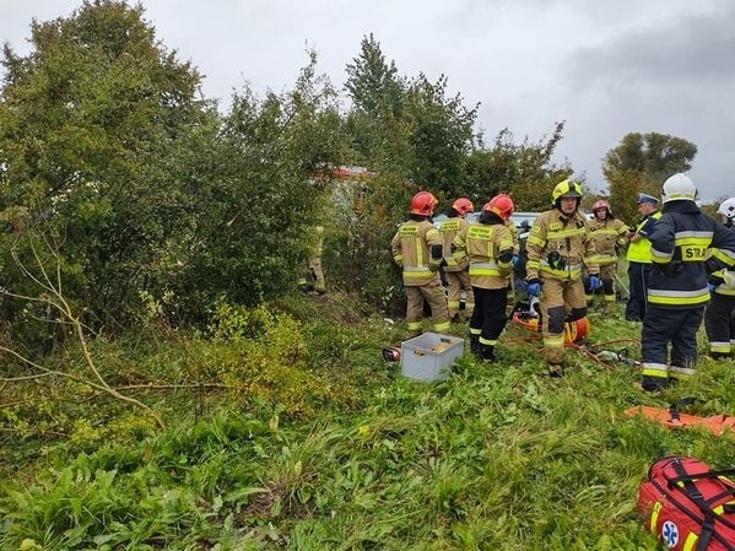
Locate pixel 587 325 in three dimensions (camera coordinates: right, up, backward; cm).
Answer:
(272, -62, -646)

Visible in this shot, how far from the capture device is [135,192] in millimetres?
5950

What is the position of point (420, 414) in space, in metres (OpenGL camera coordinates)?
(0.42, -1.10, -4.15)

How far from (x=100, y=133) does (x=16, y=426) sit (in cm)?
290

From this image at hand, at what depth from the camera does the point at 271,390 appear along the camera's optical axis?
414 centimetres

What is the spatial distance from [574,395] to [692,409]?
1.01 m

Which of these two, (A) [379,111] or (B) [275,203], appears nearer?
(B) [275,203]

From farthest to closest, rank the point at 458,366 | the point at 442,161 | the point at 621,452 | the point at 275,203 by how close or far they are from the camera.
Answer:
the point at 442,161 > the point at 275,203 > the point at 458,366 > the point at 621,452

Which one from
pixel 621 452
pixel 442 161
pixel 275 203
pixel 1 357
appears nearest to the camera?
pixel 621 452

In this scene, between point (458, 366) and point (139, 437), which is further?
point (458, 366)

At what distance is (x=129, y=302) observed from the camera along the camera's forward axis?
238 inches

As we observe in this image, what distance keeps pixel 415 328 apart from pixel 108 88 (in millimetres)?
4427

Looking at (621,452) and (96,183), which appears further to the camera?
(96,183)

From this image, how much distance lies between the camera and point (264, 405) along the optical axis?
4.16m

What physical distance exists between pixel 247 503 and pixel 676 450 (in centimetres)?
288

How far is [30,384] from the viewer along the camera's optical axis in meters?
4.14

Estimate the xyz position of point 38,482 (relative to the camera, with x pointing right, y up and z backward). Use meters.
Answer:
(-2.07, -1.31, -3.29)

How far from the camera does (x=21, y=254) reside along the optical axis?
4.95m

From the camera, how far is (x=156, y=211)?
241 inches

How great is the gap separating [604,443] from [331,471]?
191 centimetres

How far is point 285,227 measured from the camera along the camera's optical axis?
6.75 metres

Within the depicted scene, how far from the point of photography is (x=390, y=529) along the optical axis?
2883mm

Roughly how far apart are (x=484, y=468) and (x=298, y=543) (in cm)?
124
